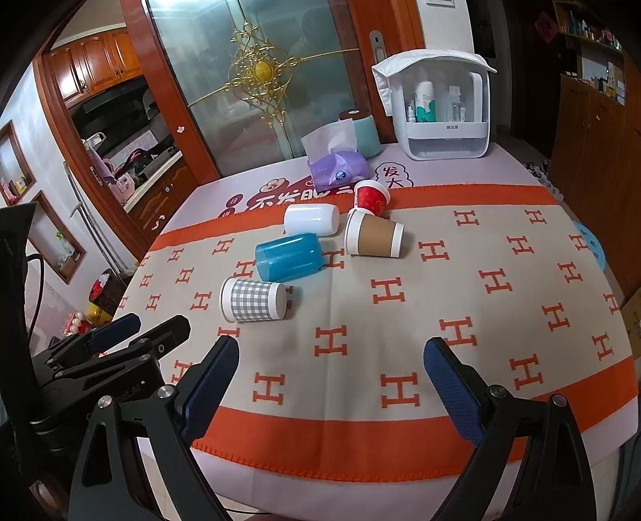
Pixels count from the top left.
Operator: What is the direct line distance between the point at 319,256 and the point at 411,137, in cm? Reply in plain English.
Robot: Close to 41.7 centimeters.
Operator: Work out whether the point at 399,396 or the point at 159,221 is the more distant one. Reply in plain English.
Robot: Probably the point at 159,221.
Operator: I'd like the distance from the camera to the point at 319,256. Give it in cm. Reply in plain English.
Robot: The depth is 39.7 centimeters.
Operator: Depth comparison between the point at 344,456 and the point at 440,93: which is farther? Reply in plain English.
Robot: The point at 440,93, it's more distant.
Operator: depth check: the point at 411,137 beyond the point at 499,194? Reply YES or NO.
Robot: YES
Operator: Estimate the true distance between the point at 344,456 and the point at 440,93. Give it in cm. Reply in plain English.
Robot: About 76.3 centimeters, straight-line.
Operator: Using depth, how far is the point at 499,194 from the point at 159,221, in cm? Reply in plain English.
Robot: I get 186.5 centimeters.
